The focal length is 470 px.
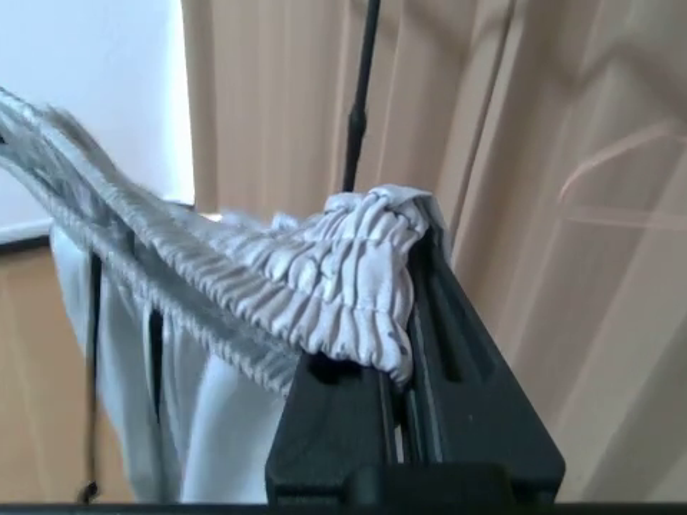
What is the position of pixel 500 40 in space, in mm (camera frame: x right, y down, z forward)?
(233, -321, 688)

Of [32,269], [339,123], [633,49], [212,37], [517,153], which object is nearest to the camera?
[633,49]

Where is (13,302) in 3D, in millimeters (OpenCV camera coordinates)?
(-1115, 153, 1580)

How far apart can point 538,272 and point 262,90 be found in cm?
77.7

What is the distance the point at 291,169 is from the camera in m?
1.153

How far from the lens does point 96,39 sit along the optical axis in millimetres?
1567

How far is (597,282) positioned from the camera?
2.226 feet

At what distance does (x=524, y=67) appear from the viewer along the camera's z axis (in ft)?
2.142

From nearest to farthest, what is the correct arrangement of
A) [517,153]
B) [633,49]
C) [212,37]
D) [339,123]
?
[633,49] → [517,153] → [339,123] → [212,37]

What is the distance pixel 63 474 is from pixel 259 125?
95.7cm

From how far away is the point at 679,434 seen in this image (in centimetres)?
67.6

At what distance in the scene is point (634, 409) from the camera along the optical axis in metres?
0.714

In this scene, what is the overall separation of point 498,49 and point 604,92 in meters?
0.172

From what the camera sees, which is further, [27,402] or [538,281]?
[27,402]

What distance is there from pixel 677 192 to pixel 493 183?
0.841 ft

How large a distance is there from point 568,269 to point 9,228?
1890 millimetres

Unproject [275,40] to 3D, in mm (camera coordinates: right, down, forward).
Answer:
(-146, -467, 1009)

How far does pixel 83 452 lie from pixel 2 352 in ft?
1.628

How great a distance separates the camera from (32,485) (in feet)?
3.465

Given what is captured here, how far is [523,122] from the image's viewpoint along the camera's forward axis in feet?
2.237

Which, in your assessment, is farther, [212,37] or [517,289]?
[212,37]

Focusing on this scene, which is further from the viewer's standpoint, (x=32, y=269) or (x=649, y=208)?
(x=32, y=269)

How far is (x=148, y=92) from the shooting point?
171.5 cm
